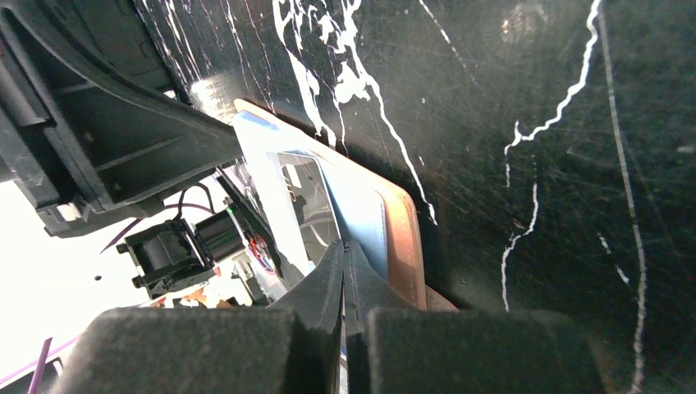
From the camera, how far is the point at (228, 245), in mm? 472mm
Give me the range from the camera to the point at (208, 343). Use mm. 31mm
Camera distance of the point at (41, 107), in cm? 15.9cm
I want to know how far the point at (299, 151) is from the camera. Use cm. 14.9cm
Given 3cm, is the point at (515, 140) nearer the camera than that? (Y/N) N
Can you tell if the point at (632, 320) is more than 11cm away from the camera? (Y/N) N
